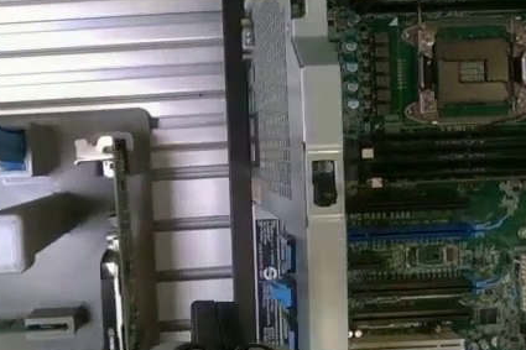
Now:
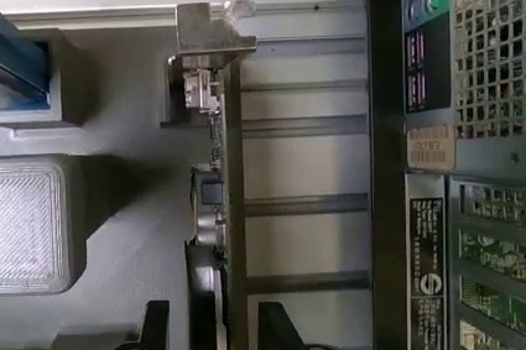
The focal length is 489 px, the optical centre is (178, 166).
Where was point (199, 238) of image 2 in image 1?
[109, 246]
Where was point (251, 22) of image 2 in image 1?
[161, 106]
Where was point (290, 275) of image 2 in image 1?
[184, 269]
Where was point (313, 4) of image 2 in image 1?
[198, 92]
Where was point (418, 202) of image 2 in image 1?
[261, 221]
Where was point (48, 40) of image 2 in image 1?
[25, 128]
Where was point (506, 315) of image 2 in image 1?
hidden
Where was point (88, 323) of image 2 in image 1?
[54, 300]
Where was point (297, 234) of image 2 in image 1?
[190, 242]
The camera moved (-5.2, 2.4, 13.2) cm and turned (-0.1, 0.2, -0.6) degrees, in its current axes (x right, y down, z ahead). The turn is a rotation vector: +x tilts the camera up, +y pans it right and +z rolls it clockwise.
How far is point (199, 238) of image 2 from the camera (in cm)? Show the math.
In image 1: (109, 246)
Lens distortion: small
Without the rotation = (109, 246) rotated by (0.1, -0.2, 0.6) degrees = (106, 244)
Shift in x = 106 - 199 = -93 px
Pixels from centre = 106 - 178 = -72 px
Depth = (focal length * move right - pixels from centre * move ahead) / shift = (489 * (-5.2) - (-72) * 13.2) / (-93) = (-2542.8 - (-950.4)) / (-93) = -1592.4 / (-93) = 17.1 cm
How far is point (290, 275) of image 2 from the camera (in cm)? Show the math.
In image 1: (184, 269)
Lens distortion: small
Without the rotation = (184, 269) rotated by (0.1, -0.2, 0.6) degrees = (181, 268)
Shift in x = 181 - 290 = -109 px
Pixels from centre = 181 - 178 = 3 px
Depth = (focal length * move right - pixels from centre * move ahead) / shift = (489 * (-5.2) - 3 * 13.2) / (-109) = (-2542.8 - 39.6) / (-109) = -2582.4 / (-109) = 23.7 cm
